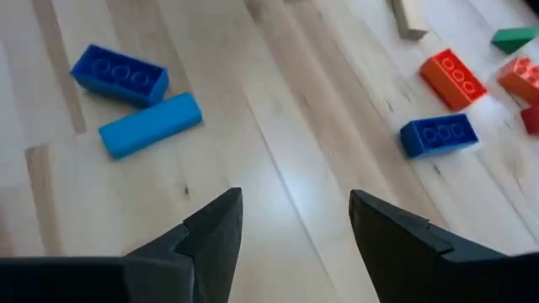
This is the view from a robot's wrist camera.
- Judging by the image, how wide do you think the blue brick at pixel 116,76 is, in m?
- The blue brick at pixel 116,76: about 0.034 m.
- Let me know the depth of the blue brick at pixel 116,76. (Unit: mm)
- The blue brick at pixel 116,76 sits about 218 mm away.
